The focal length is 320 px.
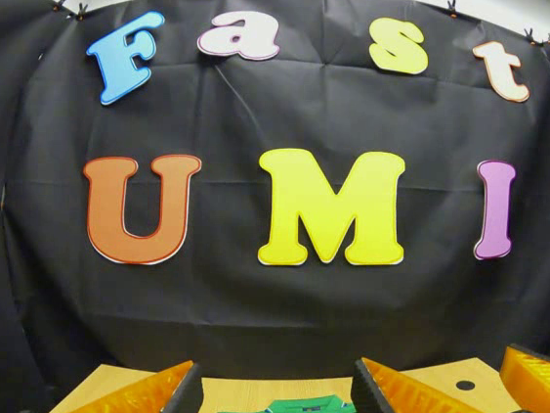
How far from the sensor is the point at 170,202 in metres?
0.701

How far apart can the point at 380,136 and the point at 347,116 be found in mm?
96

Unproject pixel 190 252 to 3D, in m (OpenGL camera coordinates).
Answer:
(-0.192, -0.115, -0.687)

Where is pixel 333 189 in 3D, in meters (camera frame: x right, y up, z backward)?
(0.133, 0.046, -0.701)

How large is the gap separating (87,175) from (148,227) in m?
0.240

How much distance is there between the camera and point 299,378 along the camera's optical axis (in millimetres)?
661

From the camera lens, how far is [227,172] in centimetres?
71.3

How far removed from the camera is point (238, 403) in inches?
21.28

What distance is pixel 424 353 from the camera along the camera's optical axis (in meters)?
0.674

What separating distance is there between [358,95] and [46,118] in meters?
0.834

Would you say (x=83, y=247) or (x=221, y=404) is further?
(x=83, y=247)

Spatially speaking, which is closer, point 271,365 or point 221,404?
point 221,404

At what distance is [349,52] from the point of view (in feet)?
2.409

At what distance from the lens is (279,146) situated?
713 millimetres

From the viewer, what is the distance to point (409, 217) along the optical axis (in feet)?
2.282

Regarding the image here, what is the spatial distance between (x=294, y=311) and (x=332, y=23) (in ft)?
2.854

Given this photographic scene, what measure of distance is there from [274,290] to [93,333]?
1.638 feet

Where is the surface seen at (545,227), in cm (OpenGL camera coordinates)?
(80.7, -4.0, -67.4)

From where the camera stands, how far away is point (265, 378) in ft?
2.165

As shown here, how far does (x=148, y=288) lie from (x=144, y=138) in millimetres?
414

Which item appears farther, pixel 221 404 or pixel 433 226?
pixel 433 226
